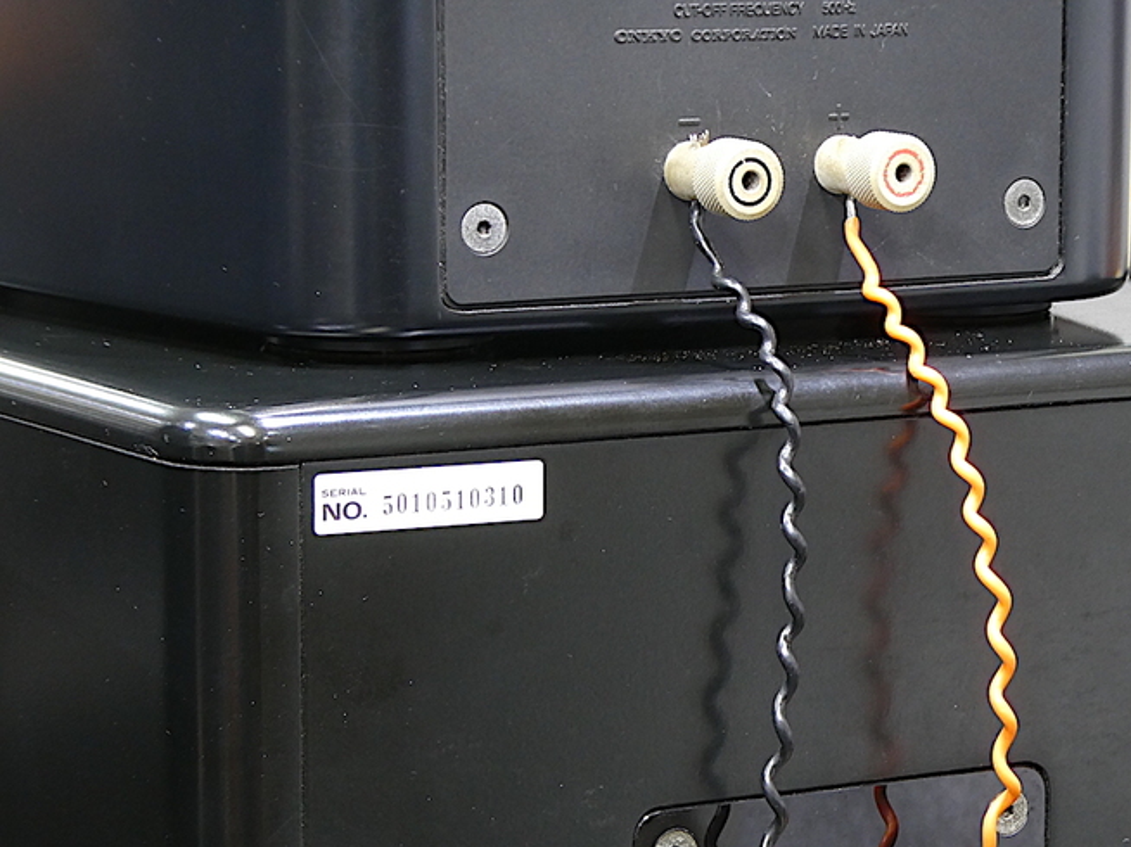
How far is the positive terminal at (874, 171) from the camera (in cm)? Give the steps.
Opposite edges: (814, 157), (935, 179)
Actual size ≈ 3.0 cm
Apparent size = √((935 - 814)² + (179 - 157)²) = 123 px
Focal length ≈ 4300 px
Distance from the camera = focal length · actual size / apparent size = 4300 · 3.0 / 123 = 104.9 cm
